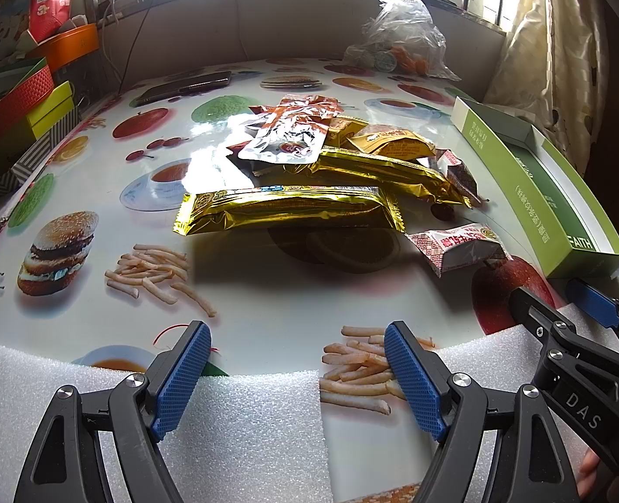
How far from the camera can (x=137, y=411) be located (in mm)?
54

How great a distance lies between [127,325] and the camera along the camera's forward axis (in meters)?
0.115

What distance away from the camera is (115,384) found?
0.294 feet

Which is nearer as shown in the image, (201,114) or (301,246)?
(301,246)

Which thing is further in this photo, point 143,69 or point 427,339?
point 143,69

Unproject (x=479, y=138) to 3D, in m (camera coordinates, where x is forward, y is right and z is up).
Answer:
(0.227, 0.184, 0.120)

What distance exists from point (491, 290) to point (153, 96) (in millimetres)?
498

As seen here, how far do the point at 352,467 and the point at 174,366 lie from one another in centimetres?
8.2

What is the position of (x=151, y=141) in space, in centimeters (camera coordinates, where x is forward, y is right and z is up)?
(23.6, -17.0, 12.1)

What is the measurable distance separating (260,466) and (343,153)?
0.592ft

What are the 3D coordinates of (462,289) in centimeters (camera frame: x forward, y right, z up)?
(13.8, 9.0, -2.2)

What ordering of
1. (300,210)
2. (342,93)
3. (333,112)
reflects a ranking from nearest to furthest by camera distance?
(300,210)
(333,112)
(342,93)

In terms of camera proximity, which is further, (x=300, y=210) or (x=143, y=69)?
(x=143, y=69)

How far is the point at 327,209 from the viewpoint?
14.5cm

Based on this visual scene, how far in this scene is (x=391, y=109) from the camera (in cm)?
29.4

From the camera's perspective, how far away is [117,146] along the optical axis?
0.235m

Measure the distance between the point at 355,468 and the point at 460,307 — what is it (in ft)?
0.325

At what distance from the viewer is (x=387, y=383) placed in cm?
10.6

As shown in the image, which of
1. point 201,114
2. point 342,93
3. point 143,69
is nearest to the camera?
point 201,114

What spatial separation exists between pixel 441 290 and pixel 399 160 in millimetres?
92

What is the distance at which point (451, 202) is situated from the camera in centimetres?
16.5

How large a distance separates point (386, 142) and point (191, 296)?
0.176 meters

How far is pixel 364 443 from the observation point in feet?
0.294
